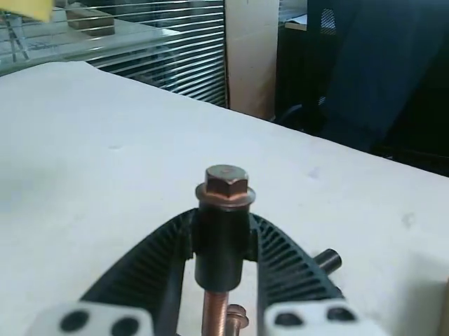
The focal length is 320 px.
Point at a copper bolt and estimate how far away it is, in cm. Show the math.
Location: (214, 306)
Opposite edges: (202, 313), (226, 314)
Size in the image = √((226 − 202)² + (314 − 313)²) = 24 px
Real size ≈ 1.0 cm
Depth = focal length × real size / size in the image = 320 × 1.0 / 24 = 13.3 cm
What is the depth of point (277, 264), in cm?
9.8
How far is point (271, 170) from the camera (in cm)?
39.9
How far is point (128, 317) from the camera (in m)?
0.074
